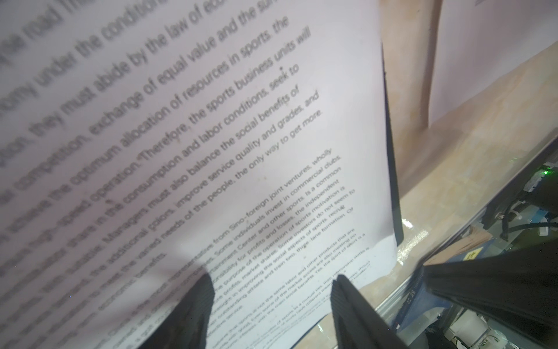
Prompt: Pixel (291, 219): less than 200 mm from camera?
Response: yes

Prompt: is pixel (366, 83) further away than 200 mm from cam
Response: no

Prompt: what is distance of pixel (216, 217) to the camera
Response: about 82 mm

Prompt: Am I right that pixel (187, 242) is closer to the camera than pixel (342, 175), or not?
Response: yes

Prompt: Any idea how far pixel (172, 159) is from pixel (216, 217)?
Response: about 29 mm

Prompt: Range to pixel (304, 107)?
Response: about 77 mm

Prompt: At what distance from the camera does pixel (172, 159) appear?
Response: about 64 mm

